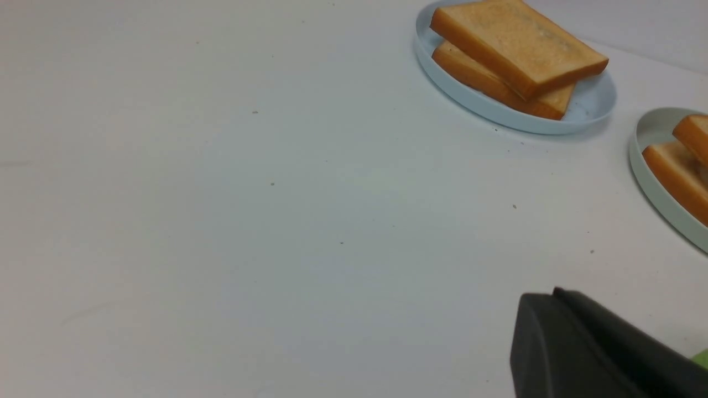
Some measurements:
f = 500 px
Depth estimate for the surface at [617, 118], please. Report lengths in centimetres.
45.0 cm

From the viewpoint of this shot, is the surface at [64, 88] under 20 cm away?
no

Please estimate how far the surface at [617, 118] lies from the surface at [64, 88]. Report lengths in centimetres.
43.6 cm

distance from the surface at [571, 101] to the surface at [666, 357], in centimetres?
39.7 cm

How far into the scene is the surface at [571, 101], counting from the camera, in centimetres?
44.0 cm

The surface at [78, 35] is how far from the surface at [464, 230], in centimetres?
29.0 cm

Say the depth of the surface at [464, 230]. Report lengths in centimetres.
30.7 cm

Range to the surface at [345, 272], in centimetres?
26.3 cm

